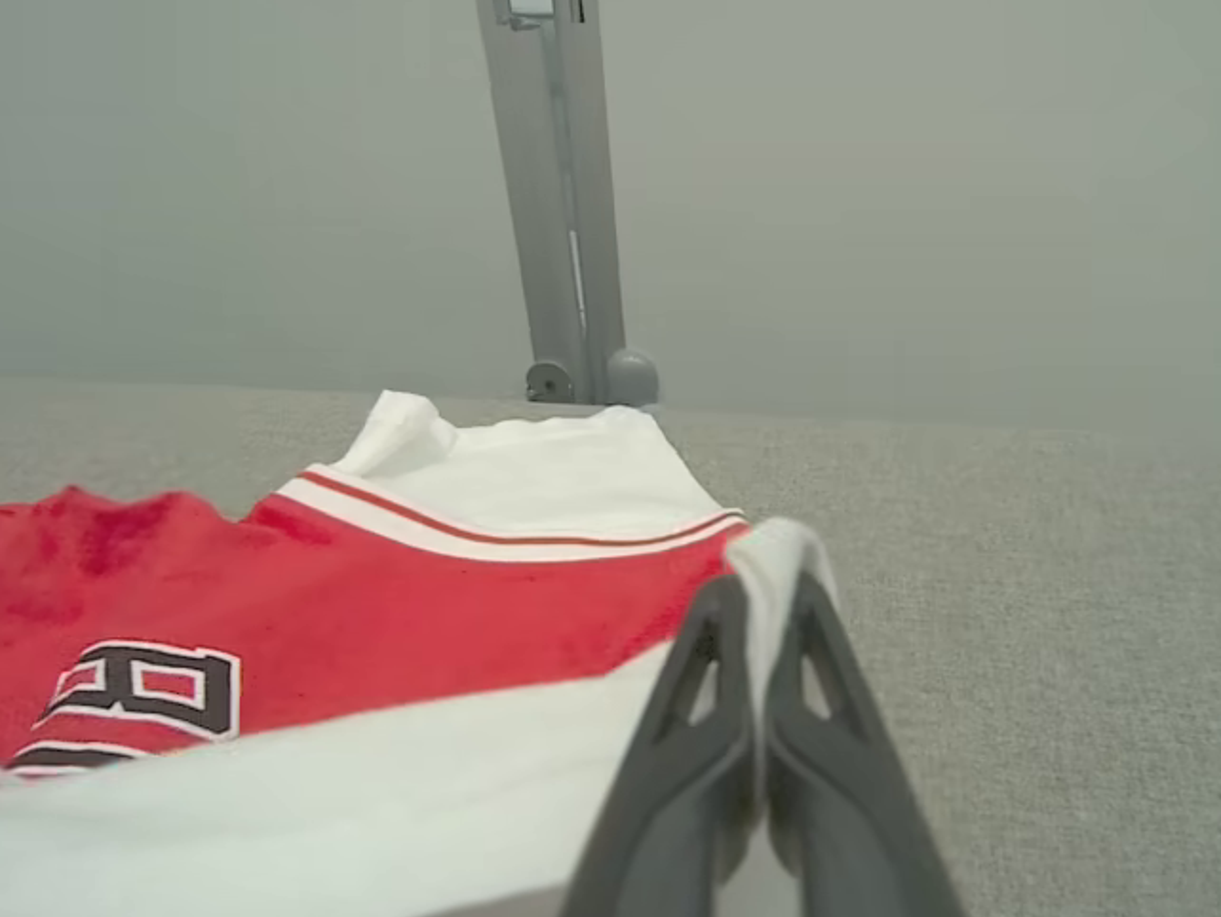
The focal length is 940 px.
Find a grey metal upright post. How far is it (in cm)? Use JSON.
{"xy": [544, 130], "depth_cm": 55.5}
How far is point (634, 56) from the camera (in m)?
0.531
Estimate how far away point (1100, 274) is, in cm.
56.9
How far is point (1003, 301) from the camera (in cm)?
58.9
